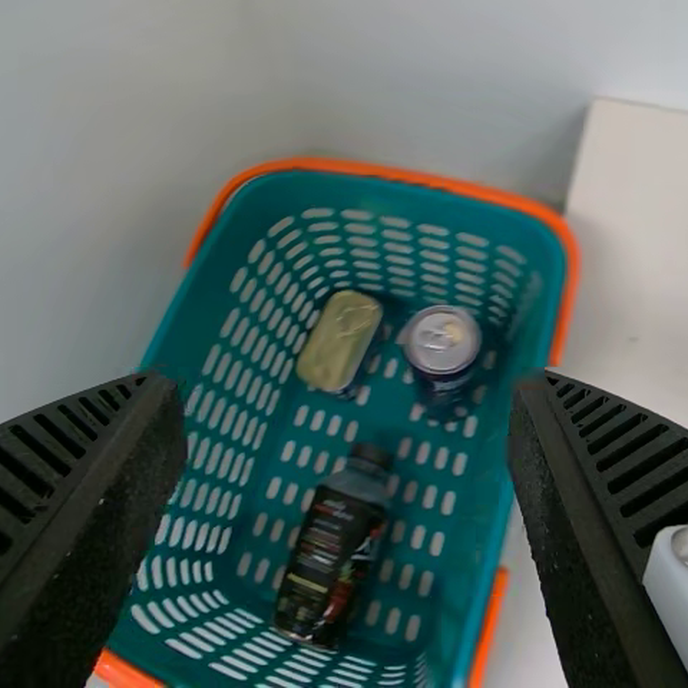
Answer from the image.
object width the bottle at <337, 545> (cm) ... 6.0
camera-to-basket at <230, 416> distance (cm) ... 47.8
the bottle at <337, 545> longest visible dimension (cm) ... 16.0
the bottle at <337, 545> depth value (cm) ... 44.5
